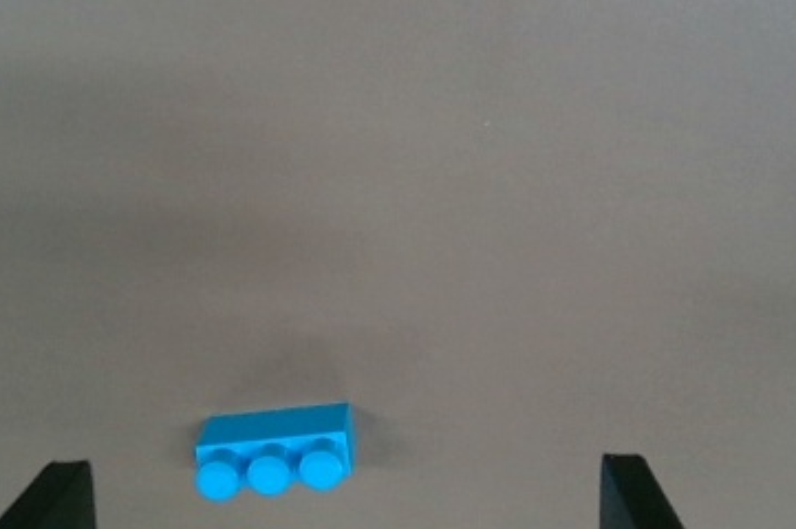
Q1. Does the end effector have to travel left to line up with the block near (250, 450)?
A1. Yes.

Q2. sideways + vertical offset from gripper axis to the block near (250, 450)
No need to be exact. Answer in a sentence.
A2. The in-plane displacement from the gripper axis to the block near (250, 450) amounts to 86 mm to the left and 154 mm down.

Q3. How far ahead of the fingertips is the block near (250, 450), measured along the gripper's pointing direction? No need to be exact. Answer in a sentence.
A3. The block near (250, 450) lies ahead of the gripper tips, along the gripper axis, by 349 mm.

